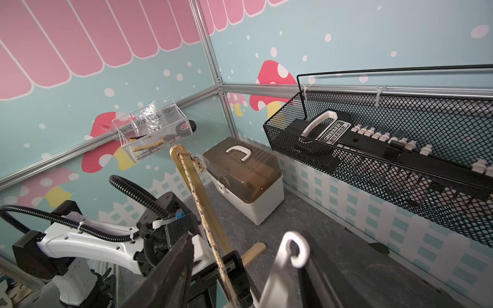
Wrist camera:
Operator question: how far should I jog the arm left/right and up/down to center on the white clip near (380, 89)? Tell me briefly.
Move the gripper 0.255 m to the right and 0.037 m up.

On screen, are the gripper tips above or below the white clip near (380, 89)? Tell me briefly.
In the camera image, the gripper tips are below the white clip near (380, 89).

